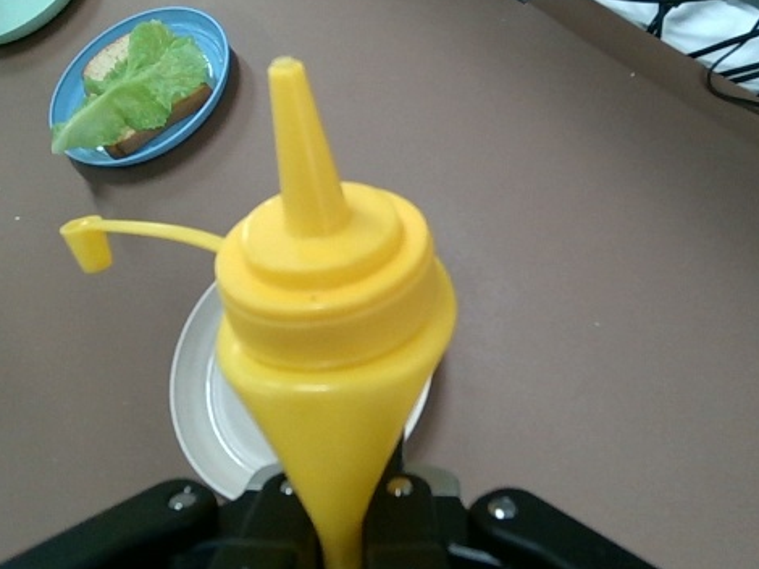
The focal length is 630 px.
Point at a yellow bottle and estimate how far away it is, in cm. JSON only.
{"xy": [336, 293], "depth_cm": 9.8}
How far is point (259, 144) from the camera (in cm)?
57.8
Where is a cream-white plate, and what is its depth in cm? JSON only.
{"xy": [225, 446], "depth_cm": 44.0}
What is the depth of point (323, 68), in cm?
60.4
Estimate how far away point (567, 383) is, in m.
0.416
